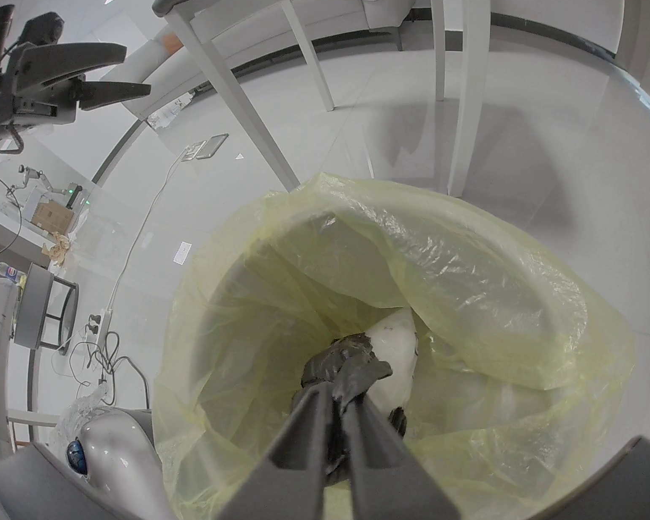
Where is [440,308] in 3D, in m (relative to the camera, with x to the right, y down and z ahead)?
(0.075, 0.031, 0.130)

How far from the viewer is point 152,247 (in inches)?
26.41

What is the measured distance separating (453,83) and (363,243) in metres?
0.765

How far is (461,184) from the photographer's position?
0.336 meters

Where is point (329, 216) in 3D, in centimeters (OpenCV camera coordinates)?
(0.3, -2.7, 13.8)

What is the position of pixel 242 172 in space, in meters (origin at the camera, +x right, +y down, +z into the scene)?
(-0.255, -0.268, 0.633)

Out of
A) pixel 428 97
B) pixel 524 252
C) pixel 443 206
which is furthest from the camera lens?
pixel 428 97

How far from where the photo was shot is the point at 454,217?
10.7 cm

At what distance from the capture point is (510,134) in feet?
1.251

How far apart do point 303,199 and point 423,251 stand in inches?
3.33

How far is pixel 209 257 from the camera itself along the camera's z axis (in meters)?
0.158

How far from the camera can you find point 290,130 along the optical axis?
64.7 centimetres

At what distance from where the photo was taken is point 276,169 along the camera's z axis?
41.7cm

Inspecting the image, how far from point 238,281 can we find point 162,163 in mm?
1337

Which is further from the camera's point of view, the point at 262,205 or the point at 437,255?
the point at 262,205

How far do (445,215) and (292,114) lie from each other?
78.8 centimetres

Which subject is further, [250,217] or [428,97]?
[428,97]

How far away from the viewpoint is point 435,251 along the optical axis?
4.67 inches

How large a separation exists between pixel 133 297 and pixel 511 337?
36.30 inches

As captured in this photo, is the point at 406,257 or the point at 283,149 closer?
the point at 406,257

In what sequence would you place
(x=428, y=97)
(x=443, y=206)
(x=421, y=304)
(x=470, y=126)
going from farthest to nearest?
1. (x=428, y=97)
2. (x=470, y=126)
3. (x=421, y=304)
4. (x=443, y=206)

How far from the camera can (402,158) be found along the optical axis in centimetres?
44.8

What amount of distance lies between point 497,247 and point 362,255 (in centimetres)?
8.3
